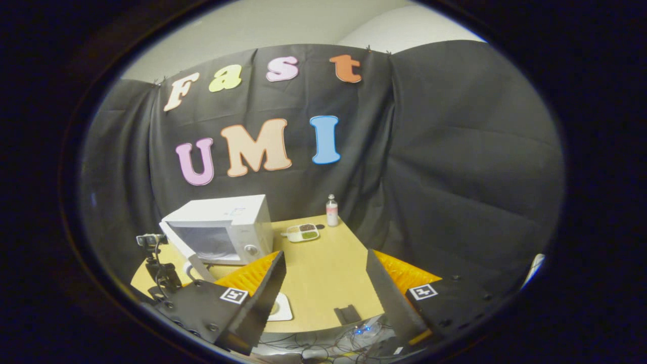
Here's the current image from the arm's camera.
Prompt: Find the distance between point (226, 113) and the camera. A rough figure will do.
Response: 69 centimeters

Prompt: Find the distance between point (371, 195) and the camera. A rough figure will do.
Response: 105 centimeters

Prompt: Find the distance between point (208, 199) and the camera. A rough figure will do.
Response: 65 centimeters

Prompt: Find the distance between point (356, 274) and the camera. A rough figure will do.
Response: 48 centimeters

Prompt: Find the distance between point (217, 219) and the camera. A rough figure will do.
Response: 45 centimeters

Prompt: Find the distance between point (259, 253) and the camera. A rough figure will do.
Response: 48 centimeters

